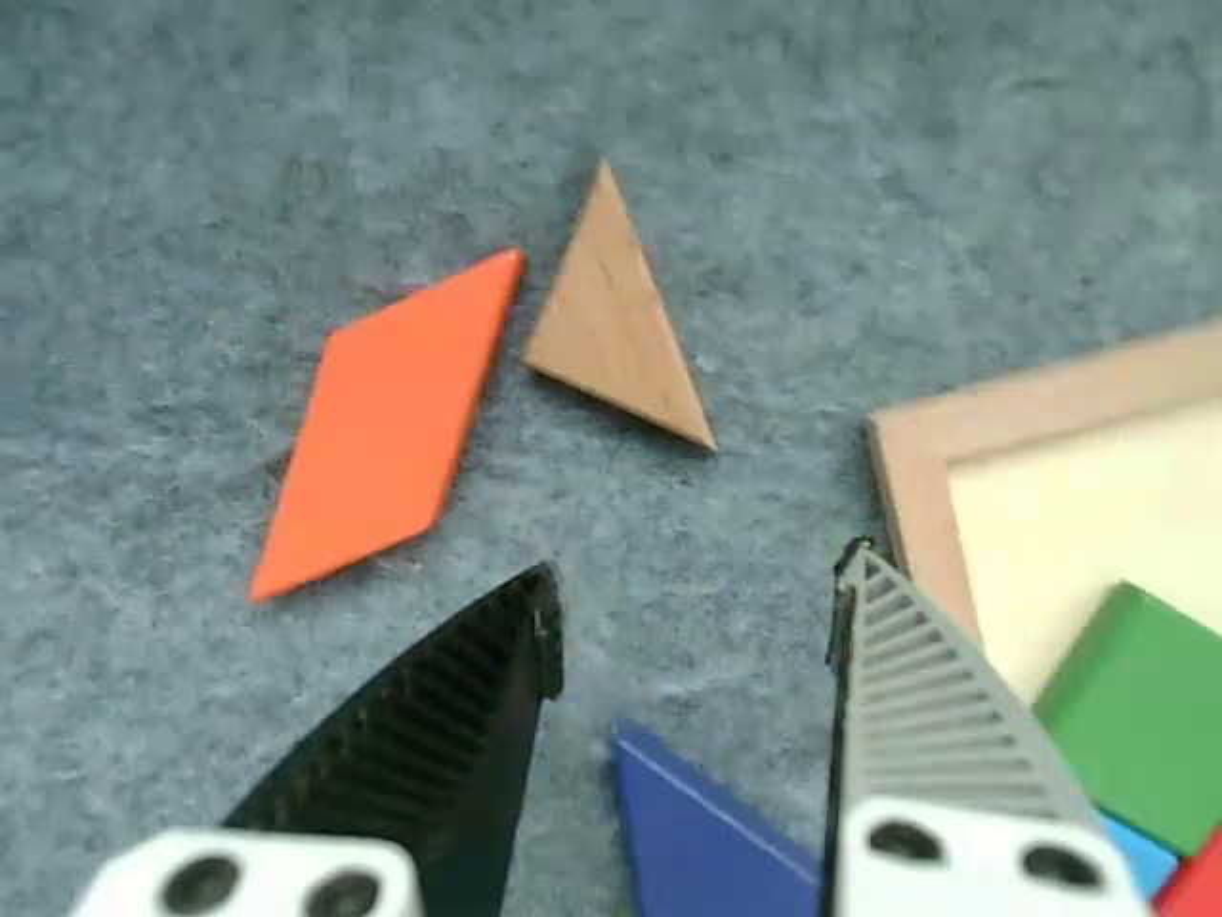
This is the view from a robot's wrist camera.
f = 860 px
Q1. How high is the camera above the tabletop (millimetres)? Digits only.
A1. 150

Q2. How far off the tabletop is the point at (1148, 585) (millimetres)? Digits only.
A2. 0

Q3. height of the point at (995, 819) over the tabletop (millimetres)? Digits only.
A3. 80

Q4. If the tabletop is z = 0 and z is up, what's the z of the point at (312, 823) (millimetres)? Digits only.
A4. 76

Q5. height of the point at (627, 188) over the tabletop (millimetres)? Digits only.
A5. 0

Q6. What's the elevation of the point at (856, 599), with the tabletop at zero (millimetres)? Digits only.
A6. 42

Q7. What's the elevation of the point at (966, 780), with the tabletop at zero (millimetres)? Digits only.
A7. 74

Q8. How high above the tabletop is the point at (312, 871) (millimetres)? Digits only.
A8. 85

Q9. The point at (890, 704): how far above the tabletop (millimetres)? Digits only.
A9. 62

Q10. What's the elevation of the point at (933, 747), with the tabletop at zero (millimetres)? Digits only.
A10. 69

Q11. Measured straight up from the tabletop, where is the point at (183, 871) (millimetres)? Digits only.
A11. 85

